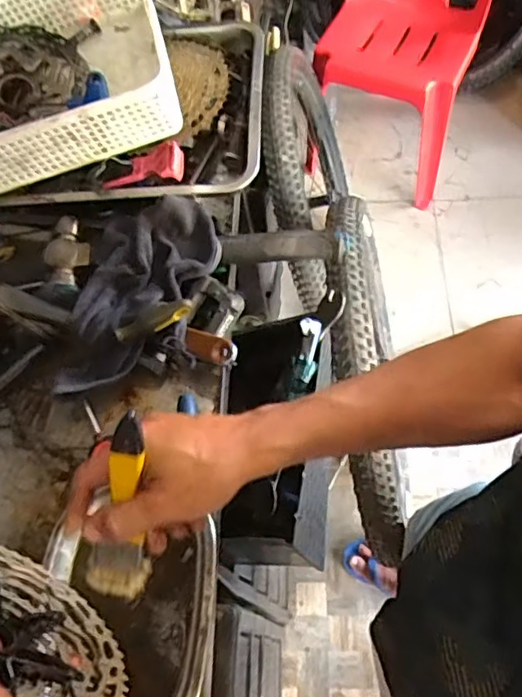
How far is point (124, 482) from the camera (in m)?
0.394
